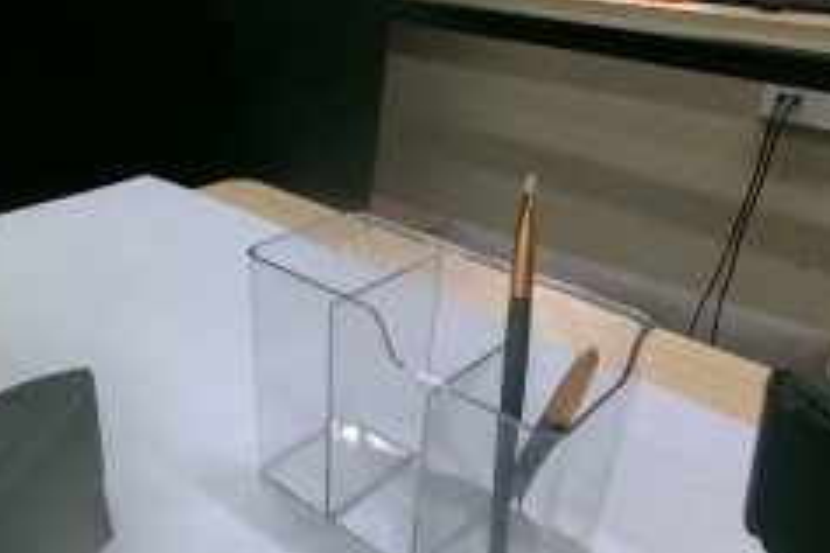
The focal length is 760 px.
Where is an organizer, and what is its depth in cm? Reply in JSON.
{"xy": [390, 435], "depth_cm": 24.6}
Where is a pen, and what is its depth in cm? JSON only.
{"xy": [523, 264], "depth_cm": 24.8}
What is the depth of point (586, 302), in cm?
24.6
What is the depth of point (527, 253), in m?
0.248
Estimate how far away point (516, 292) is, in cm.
24.9
